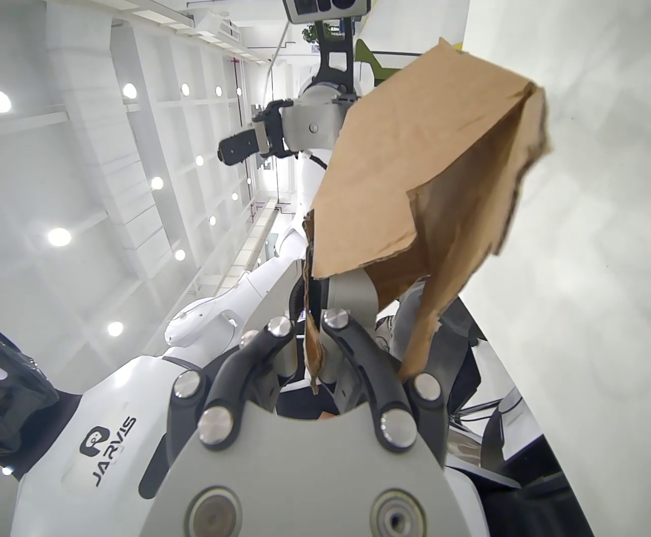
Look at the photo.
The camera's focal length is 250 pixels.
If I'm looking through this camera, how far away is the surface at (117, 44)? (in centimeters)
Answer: ~362.2 centimeters.
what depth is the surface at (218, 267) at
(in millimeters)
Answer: ~6085 millimeters.
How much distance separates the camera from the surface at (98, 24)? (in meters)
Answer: ~3.158 meters.
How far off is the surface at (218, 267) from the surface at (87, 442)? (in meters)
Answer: ~6.202 meters.
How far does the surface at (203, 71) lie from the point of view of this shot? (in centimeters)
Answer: ~510.7 centimeters.
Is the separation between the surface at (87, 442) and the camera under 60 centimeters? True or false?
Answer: True.
